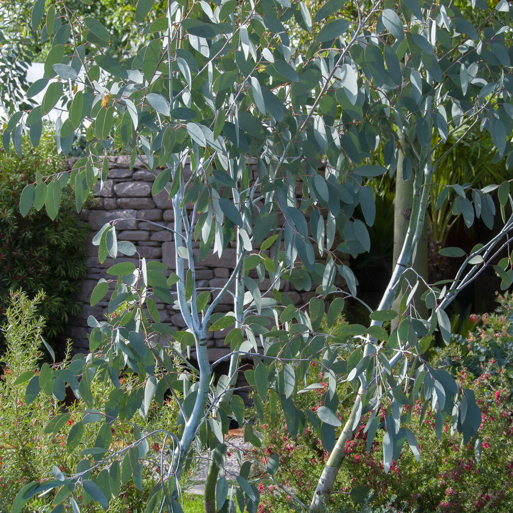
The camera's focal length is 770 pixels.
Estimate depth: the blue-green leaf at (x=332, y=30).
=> 2.20 metres, roughly.
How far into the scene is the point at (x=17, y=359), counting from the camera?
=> Roughly 2.96 metres from the viewpoint.
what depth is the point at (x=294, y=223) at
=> About 2.21 metres.
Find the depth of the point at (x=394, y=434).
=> Looks like 2.34 metres.
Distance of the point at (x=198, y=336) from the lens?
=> 2.53 metres.
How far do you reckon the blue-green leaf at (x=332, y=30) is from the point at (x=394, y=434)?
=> They're about 1.21 metres apart.
